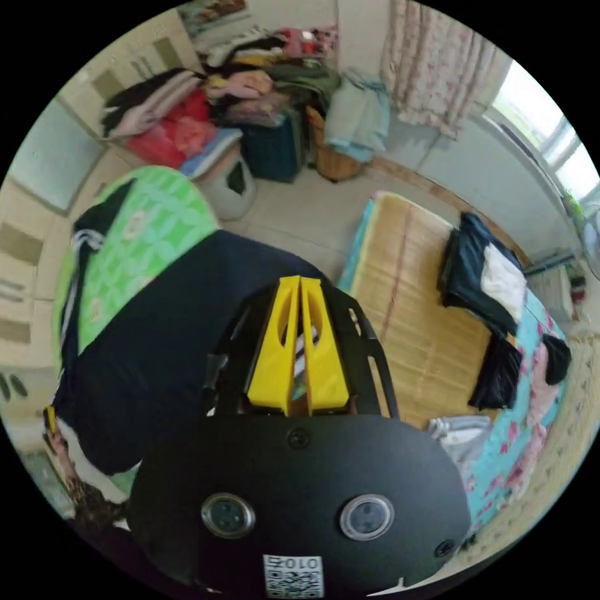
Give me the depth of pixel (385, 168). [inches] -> 42.1
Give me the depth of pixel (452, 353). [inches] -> 14.9
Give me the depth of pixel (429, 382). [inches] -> 14.5
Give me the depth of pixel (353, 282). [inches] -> 17.3
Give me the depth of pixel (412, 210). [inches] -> 19.3
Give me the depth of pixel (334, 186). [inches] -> 44.7
